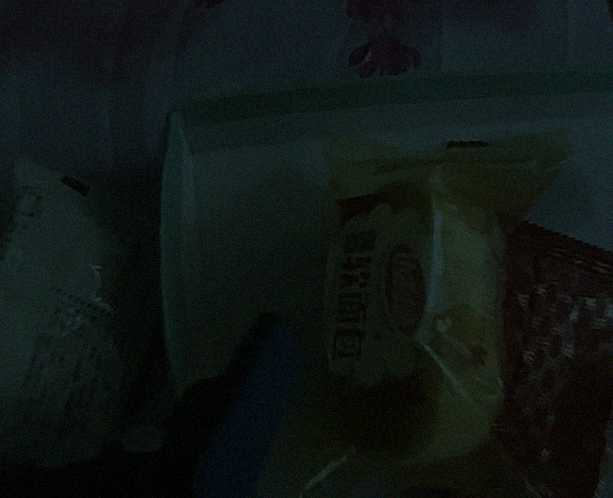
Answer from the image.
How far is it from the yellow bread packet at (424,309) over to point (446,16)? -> 13.5 cm
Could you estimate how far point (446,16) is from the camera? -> 20.8 cm
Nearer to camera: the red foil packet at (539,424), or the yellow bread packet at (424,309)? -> the yellow bread packet
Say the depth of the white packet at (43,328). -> 15.0 cm
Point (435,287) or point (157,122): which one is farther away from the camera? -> point (157,122)
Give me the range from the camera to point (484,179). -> 14.2 cm
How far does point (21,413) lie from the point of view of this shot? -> 14.6 cm
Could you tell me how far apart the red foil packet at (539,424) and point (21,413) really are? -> 15.0 cm
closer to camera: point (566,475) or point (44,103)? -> point (566,475)
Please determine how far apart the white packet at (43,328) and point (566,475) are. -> 15.7 cm
